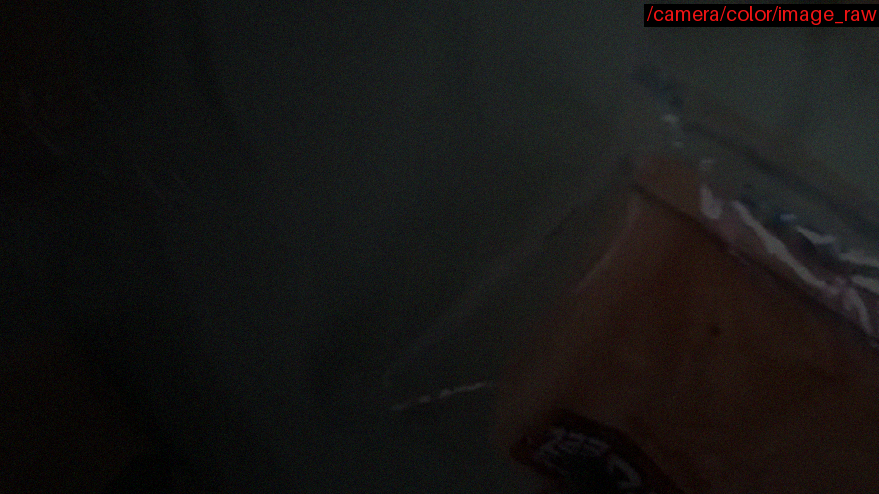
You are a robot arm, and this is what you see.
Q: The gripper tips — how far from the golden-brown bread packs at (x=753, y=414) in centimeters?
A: 8.1
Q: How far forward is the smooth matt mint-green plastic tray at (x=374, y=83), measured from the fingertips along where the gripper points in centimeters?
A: 2.8
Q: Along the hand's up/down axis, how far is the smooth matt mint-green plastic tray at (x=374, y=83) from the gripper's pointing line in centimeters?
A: 9.0 up
